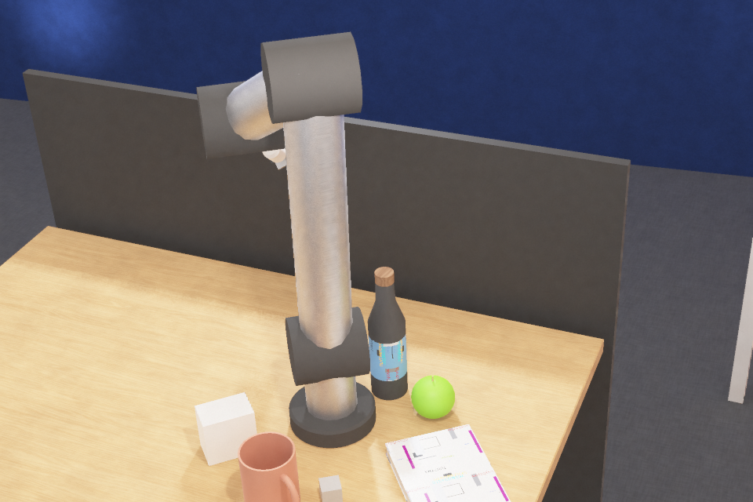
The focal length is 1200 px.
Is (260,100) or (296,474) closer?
(260,100)

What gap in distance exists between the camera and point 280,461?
1.779 m

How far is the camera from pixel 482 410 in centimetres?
192.2

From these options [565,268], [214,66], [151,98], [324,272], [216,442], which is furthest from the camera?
[214,66]

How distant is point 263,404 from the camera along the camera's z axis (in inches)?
77.07

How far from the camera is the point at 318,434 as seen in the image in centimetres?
184.6

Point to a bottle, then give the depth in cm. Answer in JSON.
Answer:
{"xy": [387, 340], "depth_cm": 188.7}

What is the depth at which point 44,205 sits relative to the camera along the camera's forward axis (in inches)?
163.16

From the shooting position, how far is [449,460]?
1800 mm

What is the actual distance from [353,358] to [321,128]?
0.410m

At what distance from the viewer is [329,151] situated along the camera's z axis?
1.565 meters

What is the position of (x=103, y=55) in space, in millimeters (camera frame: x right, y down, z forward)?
(-1047, -752, 4622)

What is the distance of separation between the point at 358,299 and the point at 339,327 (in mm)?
430

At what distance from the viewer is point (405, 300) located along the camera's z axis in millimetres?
2184

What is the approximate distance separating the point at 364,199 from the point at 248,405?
0.491 meters

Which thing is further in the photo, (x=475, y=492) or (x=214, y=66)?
(x=214, y=66)

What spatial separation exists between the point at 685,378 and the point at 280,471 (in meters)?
1.814

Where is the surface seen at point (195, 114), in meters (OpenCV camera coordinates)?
(-0.331, -0.250, 2.201)
